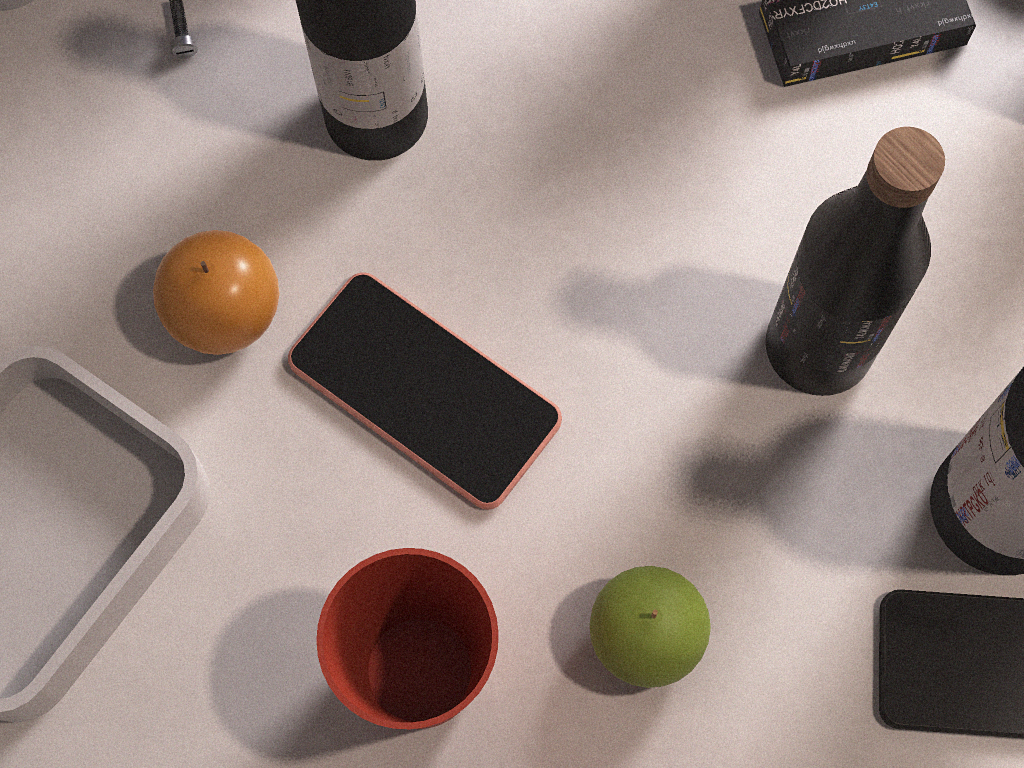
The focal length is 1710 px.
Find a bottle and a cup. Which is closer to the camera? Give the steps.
Bottle: pixel (856, 268), depth ≈ 78.5 cm
Cup: pixel (407, 638), depth ≈ 88.7 cm
Compare the depths: 78.5 < 88.7
Closer to the camera: bottle
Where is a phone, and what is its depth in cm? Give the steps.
Location: (425, 390)
Edges: (321, 313), (530, 465)
Apparent span = √((530 - 321)² + (465 - 313)²) = 258 px
Physical span ≈ 14.4 cm
Distance = focal length × physical span / apparent span = 1710 × 14.4 / 258 = 95.4 cm
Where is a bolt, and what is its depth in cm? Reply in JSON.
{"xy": [182, 36], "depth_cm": 98.8}
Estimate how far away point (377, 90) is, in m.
0.90
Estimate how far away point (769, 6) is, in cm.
98.2
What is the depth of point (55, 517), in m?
0.91
